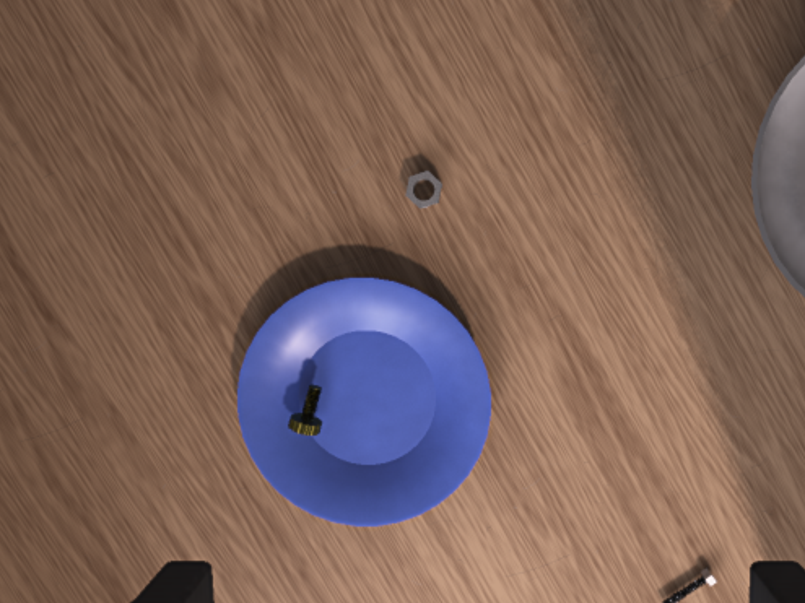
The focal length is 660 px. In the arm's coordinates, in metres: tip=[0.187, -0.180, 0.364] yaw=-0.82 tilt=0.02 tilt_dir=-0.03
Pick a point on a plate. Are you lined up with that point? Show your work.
Plate: pixel (369, 403)
Where the gripper would land: (468, 335)
Gap right in the image ≈ -0.060 m
Gap up in the image ≈ -0.044 m
Image right, in the arm's axes = (cos(yaw), sin(yaw)) = (cos(-0.82), sin(-0.82)) = (0.682, -0.731)
Image up, in the arm's axes = (-sin(yaw), cos(yaw)) = (0.731, 0.682)
Move = gap right × image right + gap up × image up = -0.060 × (0.682, -0.731) + (-0.044) × (0.731, 0.682) = (-0.073, 0.014) m
Target = tip + move = (0.187, -0.180) + (-0.073, 0.014) = (0.114, -0.166) m
Distance to move = √((-0.073)² + 0.014²) = 0.074 m
Lined up (within 0.02 m)? 0.074 ≥ 0.02, so no
